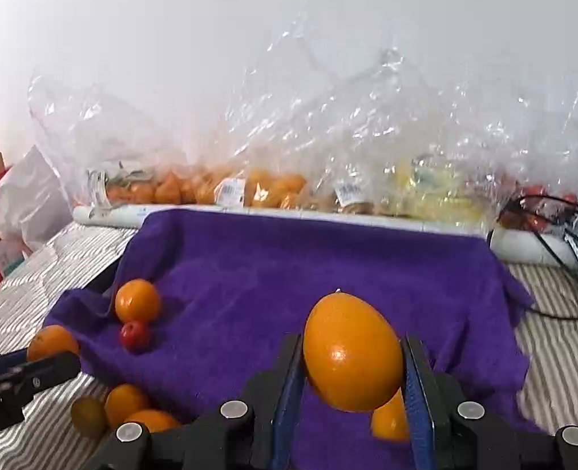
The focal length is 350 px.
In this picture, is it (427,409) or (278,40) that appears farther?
(278,40)

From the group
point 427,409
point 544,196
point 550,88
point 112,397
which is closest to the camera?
point 427,409

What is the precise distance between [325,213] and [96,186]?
0.34 meters

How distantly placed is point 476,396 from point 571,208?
264 millimetres

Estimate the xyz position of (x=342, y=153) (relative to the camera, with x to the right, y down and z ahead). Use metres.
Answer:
(0.062, -0.097, 0.411)

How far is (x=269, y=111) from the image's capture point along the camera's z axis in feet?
1.44

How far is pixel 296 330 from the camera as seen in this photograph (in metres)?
0.25

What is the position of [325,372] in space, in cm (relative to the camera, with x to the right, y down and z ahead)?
(1.0, 3.9, 9.5)

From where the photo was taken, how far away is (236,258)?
1.135 feet

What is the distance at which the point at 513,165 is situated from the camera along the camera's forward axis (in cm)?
30.1

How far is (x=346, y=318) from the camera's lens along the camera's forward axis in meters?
0.10

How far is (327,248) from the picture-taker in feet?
1.07

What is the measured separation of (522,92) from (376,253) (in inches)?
12.03

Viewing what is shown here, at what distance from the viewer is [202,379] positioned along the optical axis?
0.717 ft

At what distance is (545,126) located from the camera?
0.32 meters

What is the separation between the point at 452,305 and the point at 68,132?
1.546 feet

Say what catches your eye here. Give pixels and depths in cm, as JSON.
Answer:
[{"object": "rumpled purple terry towel", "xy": [289, 276], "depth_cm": 31.3}, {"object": "smooth oval orange", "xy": [352, 350], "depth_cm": 9.4}]

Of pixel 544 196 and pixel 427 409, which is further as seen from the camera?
pixel 544 196
